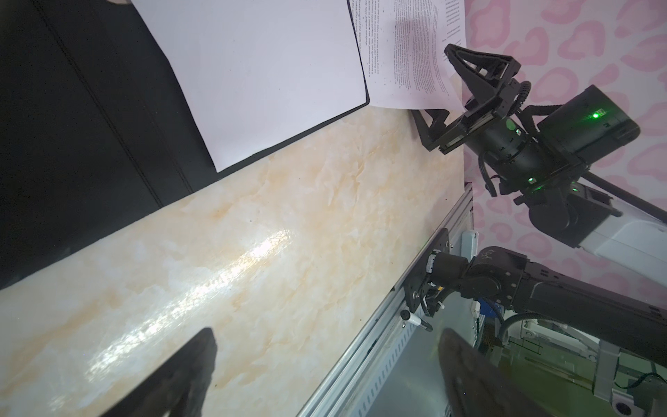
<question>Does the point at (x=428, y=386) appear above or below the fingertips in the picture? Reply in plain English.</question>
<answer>The point at (x=428, y=386) appears below the fingertips in the picture.</answer>
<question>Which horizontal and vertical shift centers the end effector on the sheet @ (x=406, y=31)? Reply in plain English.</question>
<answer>The in-plane displacement between the gripper axis and the sheet @ (x=406, y=31) amounts to 12.7 centimetres right and 15.3 centimetres up.</answer>
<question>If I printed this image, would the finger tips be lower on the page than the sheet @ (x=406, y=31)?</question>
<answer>Yes.</answer>
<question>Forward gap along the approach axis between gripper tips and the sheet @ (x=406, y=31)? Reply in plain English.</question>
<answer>The gripper's remaining advance to be level with the sheet @ (x=406, y=31) is 35.9 centimetres.</answer>
